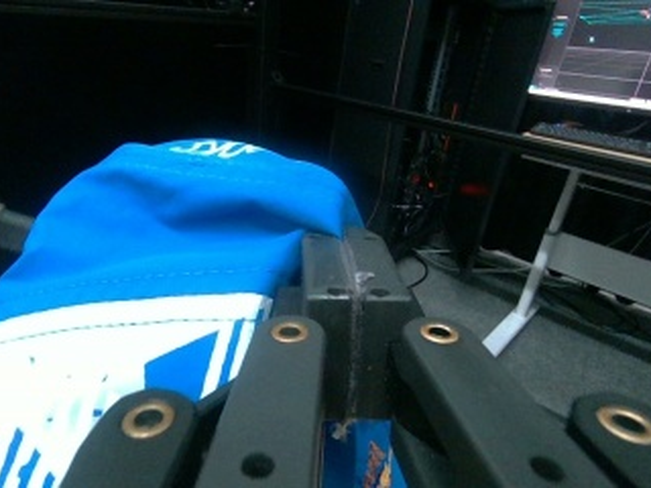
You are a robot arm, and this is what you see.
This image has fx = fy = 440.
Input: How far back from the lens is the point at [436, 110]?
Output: 204.9 centimetres, roughly.
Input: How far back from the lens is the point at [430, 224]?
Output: 220.3 centimetres, roughly.
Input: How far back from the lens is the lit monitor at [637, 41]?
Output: 132.3 centimetres, roughly.
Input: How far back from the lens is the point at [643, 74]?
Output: 133.7 centimetres, roughly.
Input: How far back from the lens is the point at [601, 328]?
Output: 182.8 centimetres, roughly.
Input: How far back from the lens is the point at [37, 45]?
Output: 103.2 centimetres, roughly.
